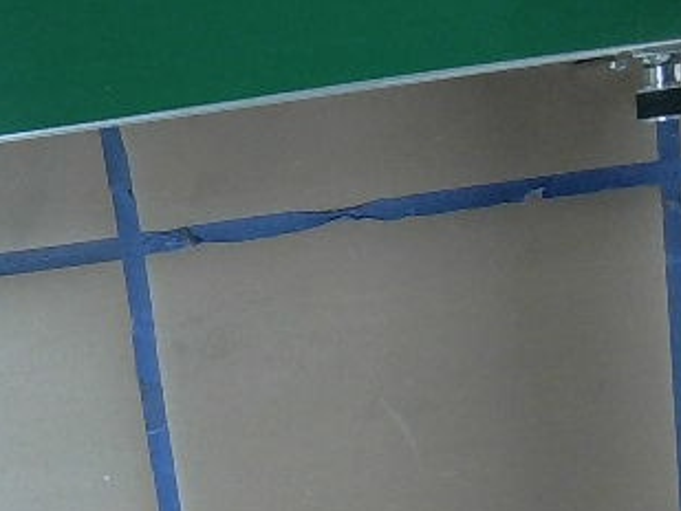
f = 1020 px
**From where this photo was taken, how far away is the spot at (126, 49)? Answer in a sentence.**
The camera's distance to the spot at (126, 49) comes out to 37.4 centimeters.

**From where this photo was taken, how far away is the spot at (212, 410)? Answer in a sentence.**
The camera's distance to the spot at (212, 410) comes out to 46.0 centimeters.

**From where this photo was taken, how far away is the spot at (16, 287)? Answer in a sentence.**
The camera's distance to the spot at (16, 287) comes out to 44.5 centimeters.

**From where this photo was taken, how far away is the spot at (199, 261)? Answer in a sentence.**
The camera's distance to the spot at (199, 261) comes out to 45.4 centimeters.

**From where this photo was taken, how far away is the spot at (391, 201)? Answer in a sentence.**
The camera's distance to the spot at (391, 201) comes out to 46.2 centimeters.

**From where this photo was taken, how far away is the spot at (18, 439)? Answer in a sentence.**
The camera's distance to the spot at (18, 439) comes out to 45.0 centimeters.

**Between the spot at (221, 80) and the spot at (391, 201), how far is it? Answer in a sentence.**
A string stretched from the spot at (391, 201) to the spot at (221, 80) would measure 11.3 centimeters.

